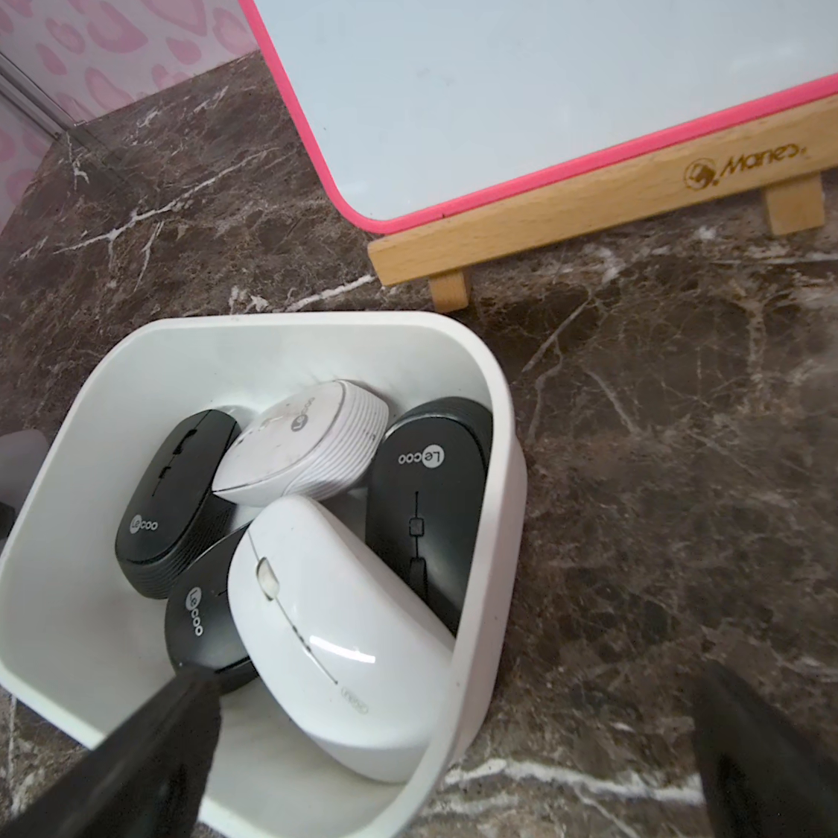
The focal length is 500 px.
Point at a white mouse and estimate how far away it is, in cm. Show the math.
Position in the image: (344, 640)
Opposite edges: (279, 703), (398, 577)
Span in the image = √((398 − 279)² + (703 − 577)²) = 173 px
Physical span ≈ 5.9 cm
Distance = focal length × physical span ÷ span in the image = 500 × 5.9 ÷ 173 = 17.1 cm
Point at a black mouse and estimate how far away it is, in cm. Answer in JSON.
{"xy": [176, 515], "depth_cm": 25.5}
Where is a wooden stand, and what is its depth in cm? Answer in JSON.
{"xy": [772, 153], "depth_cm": 17.0}
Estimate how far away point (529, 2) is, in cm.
17.5
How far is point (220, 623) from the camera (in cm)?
21.6
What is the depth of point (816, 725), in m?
0.152
